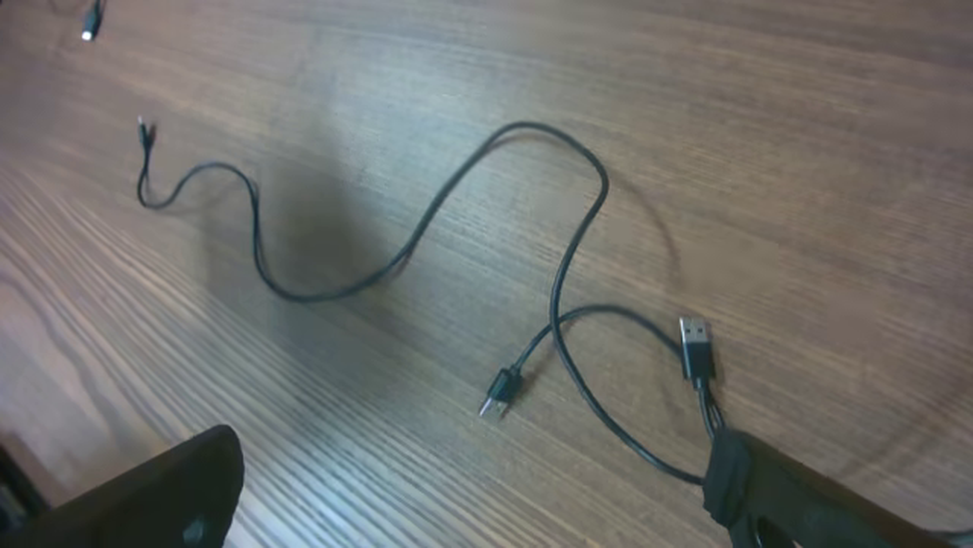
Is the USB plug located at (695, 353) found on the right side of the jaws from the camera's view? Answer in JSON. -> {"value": true}
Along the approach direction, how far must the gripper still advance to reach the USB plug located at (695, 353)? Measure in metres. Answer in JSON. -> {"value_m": 0.128}
